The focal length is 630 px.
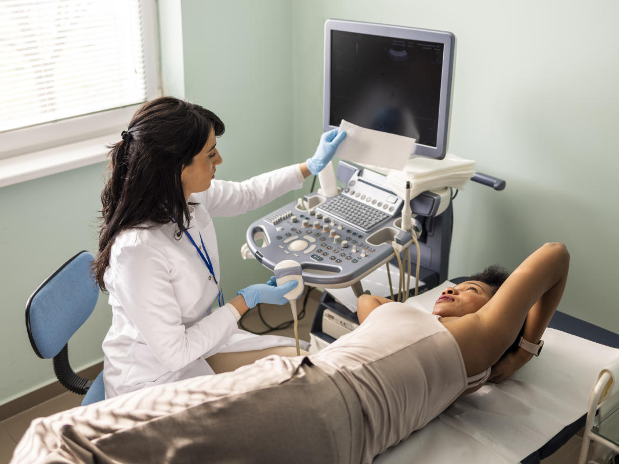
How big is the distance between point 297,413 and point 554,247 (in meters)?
0.76

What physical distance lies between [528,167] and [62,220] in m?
1.59

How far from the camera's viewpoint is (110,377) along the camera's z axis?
64.4 inches

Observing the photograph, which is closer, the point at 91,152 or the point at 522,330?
the point at 522,330

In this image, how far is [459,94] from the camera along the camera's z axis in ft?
6.99

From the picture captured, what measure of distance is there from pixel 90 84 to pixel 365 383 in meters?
1.60

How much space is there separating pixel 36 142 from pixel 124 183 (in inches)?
34.0

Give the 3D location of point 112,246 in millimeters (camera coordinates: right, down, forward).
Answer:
(-480, 35, 1536)

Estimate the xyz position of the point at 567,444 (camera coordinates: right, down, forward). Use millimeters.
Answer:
(827, 682, 2038)

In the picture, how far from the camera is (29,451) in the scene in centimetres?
101

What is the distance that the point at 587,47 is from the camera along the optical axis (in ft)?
5.93

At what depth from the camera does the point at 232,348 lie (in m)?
1.79

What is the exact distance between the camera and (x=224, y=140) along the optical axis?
253 cm

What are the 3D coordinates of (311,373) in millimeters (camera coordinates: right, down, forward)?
(3, 278, 1240)

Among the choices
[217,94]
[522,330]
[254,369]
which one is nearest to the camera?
[254,369]

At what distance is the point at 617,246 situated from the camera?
6.24 ft

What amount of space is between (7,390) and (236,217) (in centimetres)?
109

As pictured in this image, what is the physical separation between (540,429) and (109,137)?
178cm

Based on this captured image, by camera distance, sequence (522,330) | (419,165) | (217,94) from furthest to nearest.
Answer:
(217,94), (419,165), (522,330)

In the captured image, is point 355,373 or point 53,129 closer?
point 355,373

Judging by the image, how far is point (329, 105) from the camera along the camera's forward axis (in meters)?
2.02

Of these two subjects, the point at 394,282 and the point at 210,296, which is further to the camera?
the point at 394,282

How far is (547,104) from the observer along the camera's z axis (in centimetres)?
193
